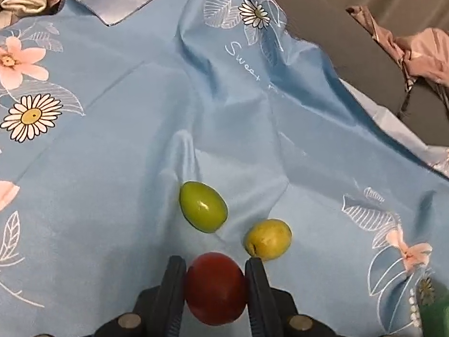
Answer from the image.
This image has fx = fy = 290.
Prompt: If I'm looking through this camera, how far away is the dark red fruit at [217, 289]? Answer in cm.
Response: 11.1 centimetres

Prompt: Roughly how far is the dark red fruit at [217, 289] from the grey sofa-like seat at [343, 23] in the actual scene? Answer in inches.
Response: 23.8 inches

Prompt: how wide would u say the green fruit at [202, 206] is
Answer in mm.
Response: 47 millimetres

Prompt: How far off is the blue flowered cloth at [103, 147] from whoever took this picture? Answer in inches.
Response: 10.2 inches

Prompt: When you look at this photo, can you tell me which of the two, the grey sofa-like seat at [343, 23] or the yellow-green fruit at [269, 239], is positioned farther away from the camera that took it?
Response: the grey sofa-like seat

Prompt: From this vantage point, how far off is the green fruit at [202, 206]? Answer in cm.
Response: 23.7 centimetres

